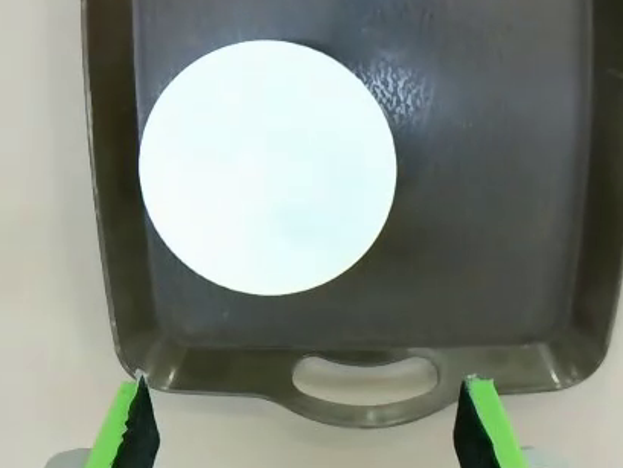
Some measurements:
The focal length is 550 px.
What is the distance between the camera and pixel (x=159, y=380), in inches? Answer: 12.0 in
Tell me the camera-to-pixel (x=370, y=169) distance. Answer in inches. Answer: 9.2 in
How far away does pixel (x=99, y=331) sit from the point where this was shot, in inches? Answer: 12.9 in
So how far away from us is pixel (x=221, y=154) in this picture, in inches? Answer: 9.2 in
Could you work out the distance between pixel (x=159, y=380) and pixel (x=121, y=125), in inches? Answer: 5.7 in
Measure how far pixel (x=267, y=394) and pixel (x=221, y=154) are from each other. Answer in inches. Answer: 5.7 in
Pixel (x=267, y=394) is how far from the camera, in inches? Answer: 12.0 in
